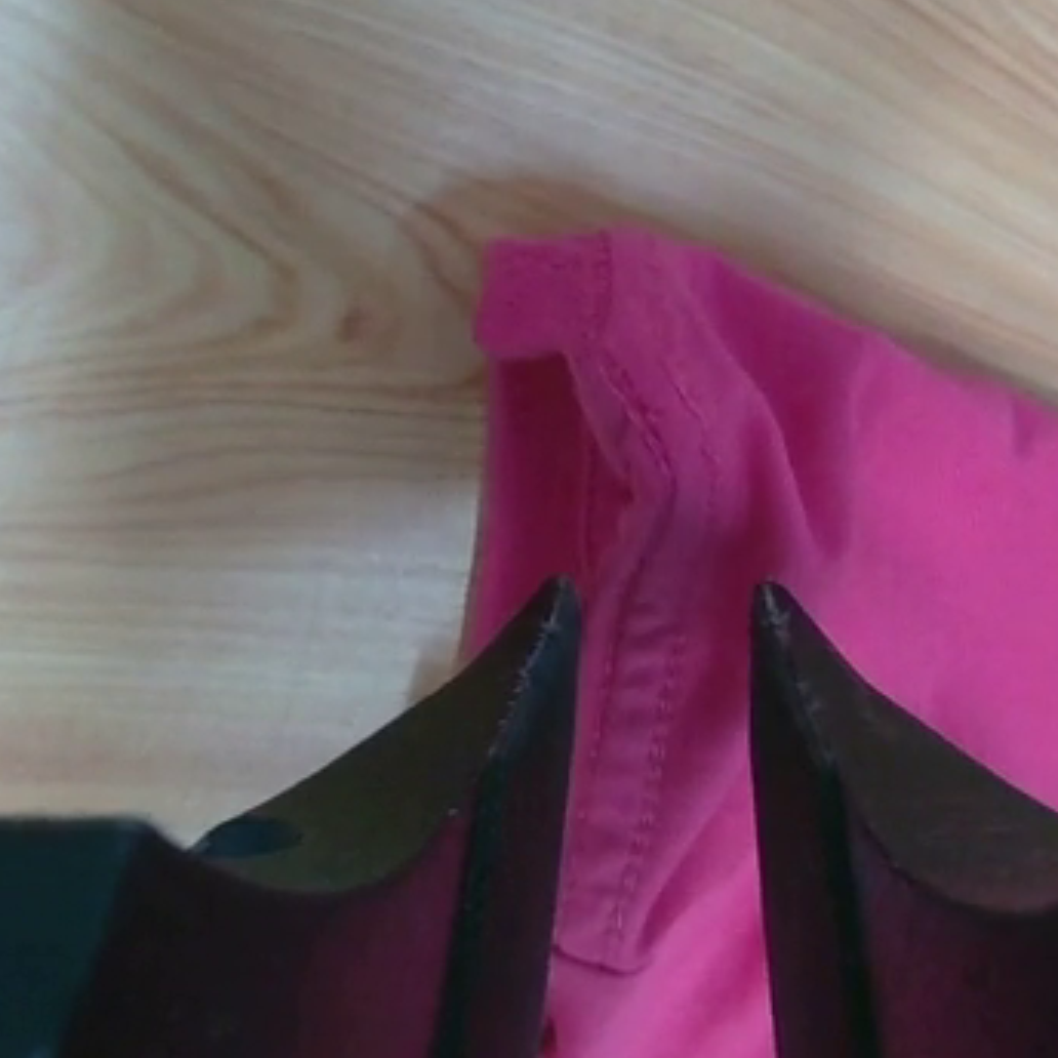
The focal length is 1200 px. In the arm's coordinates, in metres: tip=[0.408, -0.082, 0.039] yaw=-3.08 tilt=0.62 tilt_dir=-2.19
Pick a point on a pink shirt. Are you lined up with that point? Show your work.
Pink shirt: pixel (1050, 665)
Going straight down, the gripper lands at: (611, 565)
Error right in the picture ≈ 0.090 m
Error up in the picture ≈ -0.045 m
Picture right, in the arm's axes = (cos(yaw), sin(yaw)) = (cos(-3.08), sin(-3.08)) = (-0.998, -0.062)
Picture up, in the arm's axes = (-sin(yaw), cos(yaw)) = (0.062, -0.998)
Move = error right * picture right + error up * picture up = 0.090 * (-0.998, -0.062) + (-0.045) * (0.062, -0.998) = (-0.093, 0.039) m
Target = tip + move = (0.408, -0.082) + (-0.093, 0.039) = (0.315, -0.043) m
Distance to move = sqrt((-0.093)^2 + 0.039^2) = 0.101 m
Lined up (within 0.02 m)? 0.101 >= 0.02, so no
